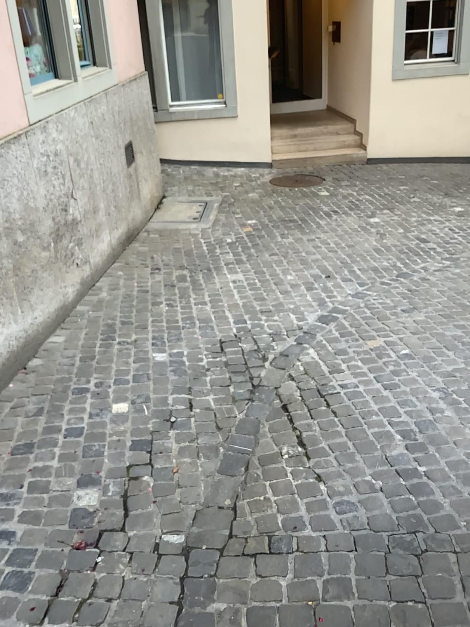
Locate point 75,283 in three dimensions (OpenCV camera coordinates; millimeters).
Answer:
(-1140, -217, 4446)

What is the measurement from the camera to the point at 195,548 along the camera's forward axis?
2216mm

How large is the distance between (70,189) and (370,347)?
237 centimetres

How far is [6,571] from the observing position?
83.0 inches

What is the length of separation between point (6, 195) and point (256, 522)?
219 cm

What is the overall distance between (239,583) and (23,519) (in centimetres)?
88

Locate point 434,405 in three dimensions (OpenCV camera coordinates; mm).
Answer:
(958, 442, 3019)

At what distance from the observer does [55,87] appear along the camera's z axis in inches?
177

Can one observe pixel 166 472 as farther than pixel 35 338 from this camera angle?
No

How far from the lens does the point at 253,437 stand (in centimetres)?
288

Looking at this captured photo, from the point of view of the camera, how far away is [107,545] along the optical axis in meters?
2.23

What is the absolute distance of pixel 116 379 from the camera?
3.42 meters

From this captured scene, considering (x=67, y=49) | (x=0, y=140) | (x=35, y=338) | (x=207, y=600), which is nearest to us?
(x=207, y=600)

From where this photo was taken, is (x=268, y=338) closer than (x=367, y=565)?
No

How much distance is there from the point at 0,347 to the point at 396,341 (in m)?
2.27

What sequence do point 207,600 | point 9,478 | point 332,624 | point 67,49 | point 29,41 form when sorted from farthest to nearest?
point 67,49
point 29,41
point 9,478
point 207,600
point 332,624

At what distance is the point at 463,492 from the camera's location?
93.6 inches

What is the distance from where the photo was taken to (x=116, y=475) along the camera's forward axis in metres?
2.62

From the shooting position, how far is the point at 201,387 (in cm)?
334

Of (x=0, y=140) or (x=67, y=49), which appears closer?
(x=0, y=140)

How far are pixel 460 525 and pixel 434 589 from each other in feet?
1.09

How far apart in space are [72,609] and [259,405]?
142 centimetres

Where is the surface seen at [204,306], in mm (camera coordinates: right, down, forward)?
(-218, -50, 4403)
